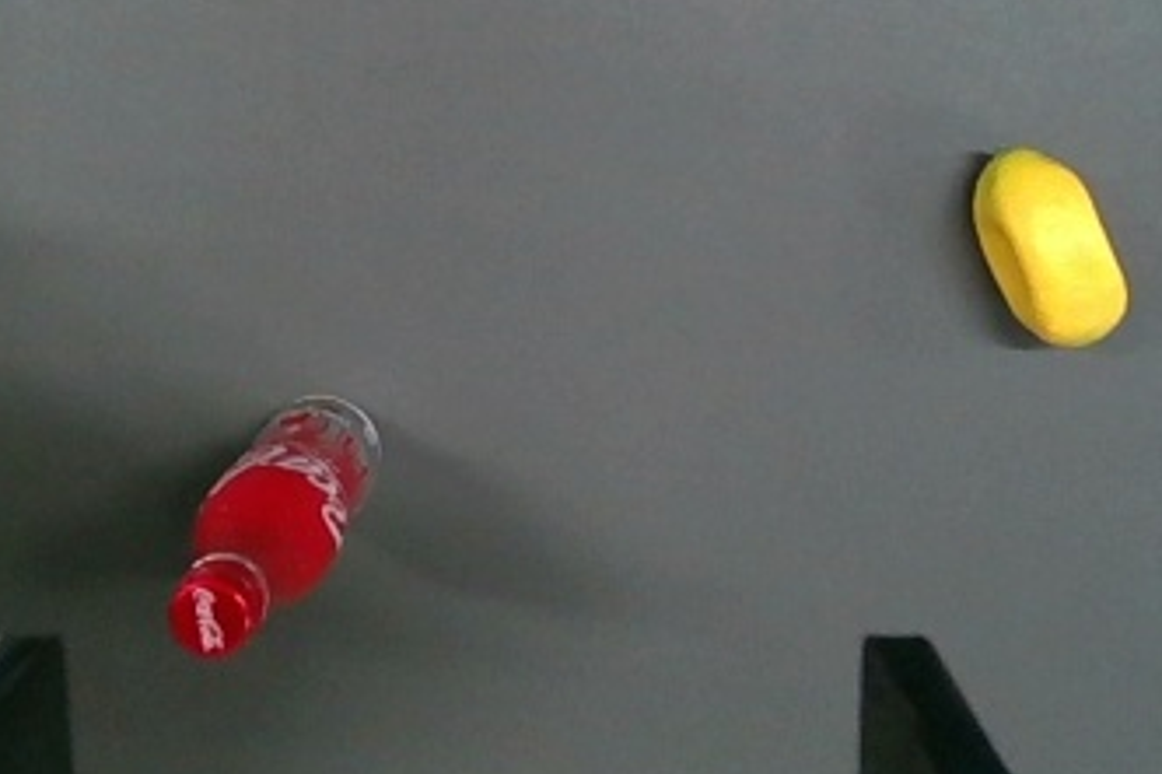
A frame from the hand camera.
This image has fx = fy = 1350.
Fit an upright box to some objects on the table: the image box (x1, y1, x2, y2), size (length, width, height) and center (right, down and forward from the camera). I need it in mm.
- red soda bottle: [168, 396, 382, 658]; [45, 43, 191]; [-110, 39, 524] mm
- yellow toy: [973, 147, 1127, 347]; [82, 43, 52]; [194, -61, 576] mm

